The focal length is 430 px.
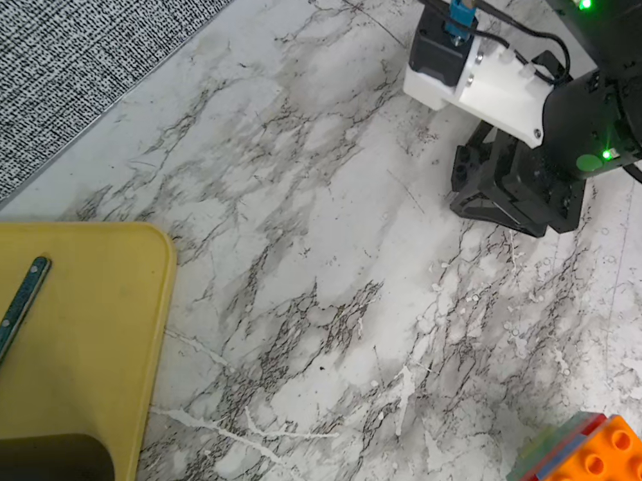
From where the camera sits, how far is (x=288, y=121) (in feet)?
1.355

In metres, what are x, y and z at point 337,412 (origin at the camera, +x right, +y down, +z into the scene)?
(0.014, 0.121, 0.325)

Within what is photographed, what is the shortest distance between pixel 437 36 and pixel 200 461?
0.323 meters

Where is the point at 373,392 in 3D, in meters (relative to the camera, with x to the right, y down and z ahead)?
(0.040, 0.107, 0.320)

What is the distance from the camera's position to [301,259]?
0.370 m

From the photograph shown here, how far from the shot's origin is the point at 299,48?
0.433 m

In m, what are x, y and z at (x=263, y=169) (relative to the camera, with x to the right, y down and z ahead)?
(-0.044, -0.057, 0.406)

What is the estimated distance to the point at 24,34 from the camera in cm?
47.2

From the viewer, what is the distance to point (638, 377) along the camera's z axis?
0.260 m

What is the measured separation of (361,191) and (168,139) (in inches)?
7.32

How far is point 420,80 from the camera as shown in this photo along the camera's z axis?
0.267m

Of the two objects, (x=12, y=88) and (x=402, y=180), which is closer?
(x=402, y=180)

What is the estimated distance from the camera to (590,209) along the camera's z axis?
1.001 ft

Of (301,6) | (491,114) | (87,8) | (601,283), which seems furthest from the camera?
(87,8)

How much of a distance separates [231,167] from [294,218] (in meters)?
0.076

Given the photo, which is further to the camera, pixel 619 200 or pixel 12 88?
pixel 12 88

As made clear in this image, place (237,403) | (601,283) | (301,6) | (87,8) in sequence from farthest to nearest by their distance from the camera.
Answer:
1. (87,8)
2. (301,6)
3. (237,403)
4. (601,283)

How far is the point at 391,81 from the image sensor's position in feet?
1.290

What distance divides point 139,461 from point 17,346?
0.454ft

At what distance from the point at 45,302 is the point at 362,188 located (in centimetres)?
27.4

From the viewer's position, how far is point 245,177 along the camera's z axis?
40.9cm

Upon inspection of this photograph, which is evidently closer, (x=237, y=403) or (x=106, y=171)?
(x=237, y=403)

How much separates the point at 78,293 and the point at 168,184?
0.108m
